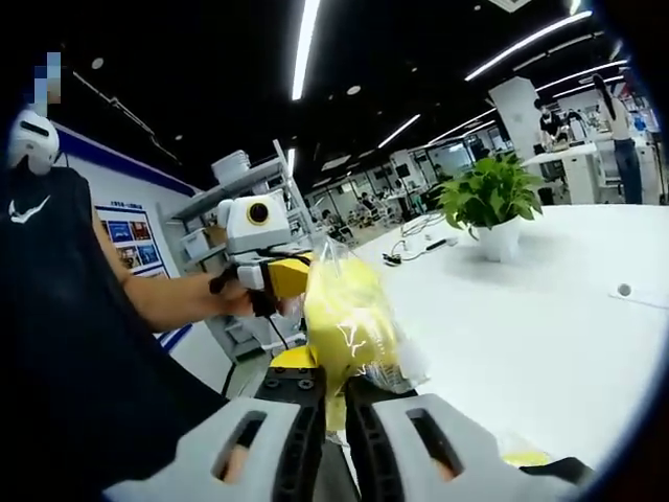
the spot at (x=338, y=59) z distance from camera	191 centimeters
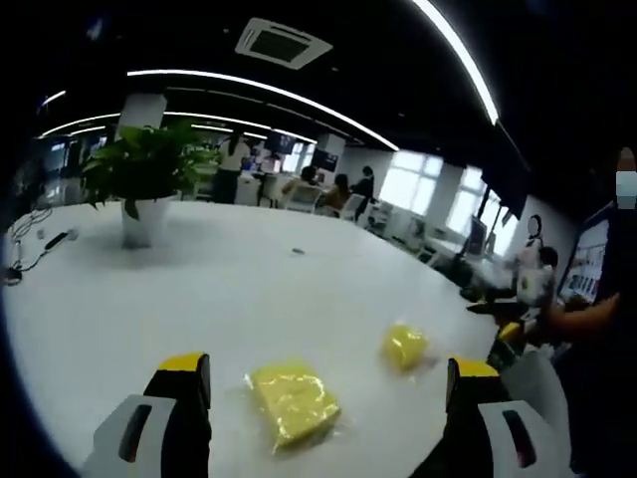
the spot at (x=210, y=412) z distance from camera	16 centimeters
